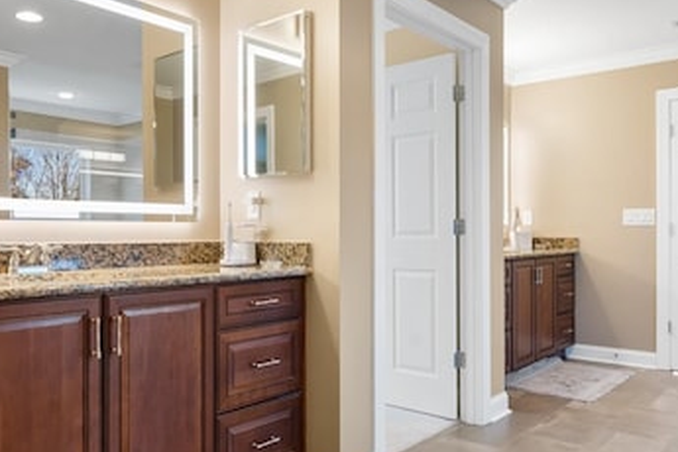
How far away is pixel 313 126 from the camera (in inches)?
98.2

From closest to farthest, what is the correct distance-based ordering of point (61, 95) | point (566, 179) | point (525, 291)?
point (61, 95) → point (525, 291) → point (566, 179)

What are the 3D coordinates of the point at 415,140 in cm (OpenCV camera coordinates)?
(46, -52, 366)

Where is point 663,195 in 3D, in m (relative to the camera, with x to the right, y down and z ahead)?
(2.49, -0.23, 4.74)

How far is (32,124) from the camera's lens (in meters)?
2.25

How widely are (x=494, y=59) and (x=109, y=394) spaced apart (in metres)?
2.78

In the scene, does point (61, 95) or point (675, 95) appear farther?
point (675, 95)

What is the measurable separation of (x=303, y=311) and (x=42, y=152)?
3.96 ft

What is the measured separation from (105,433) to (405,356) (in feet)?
7.28

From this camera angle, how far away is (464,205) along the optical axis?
3422 mm

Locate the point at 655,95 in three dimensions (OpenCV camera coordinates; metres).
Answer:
(2.45, -1.02, 4.79)

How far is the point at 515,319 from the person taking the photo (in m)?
4.20

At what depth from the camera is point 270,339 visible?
2349 millimetres

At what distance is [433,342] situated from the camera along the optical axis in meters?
3.56

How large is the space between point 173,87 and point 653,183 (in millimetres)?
3845

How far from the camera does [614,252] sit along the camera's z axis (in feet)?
16.3

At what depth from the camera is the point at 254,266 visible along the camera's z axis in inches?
101

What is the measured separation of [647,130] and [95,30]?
4170mm

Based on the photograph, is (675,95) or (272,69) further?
(675,95)

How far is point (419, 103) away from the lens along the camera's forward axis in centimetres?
364

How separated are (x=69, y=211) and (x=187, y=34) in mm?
988

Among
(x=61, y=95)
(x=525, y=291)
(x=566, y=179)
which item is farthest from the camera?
(x=566, y=179)

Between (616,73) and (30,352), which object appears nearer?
(30,352)
